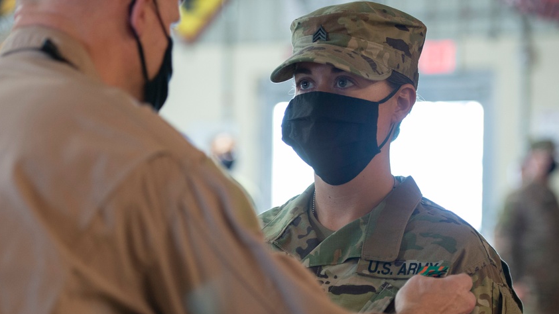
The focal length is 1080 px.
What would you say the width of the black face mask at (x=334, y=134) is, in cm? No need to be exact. ~15 centimeters.
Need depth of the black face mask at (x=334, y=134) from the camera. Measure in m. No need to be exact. ~1.54 meters.
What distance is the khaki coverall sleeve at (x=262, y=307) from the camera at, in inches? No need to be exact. ~44 inches.
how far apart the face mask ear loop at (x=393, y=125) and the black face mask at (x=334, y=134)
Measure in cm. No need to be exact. ~10 centimeters.
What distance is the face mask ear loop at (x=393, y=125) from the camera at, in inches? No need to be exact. ~62 inches.
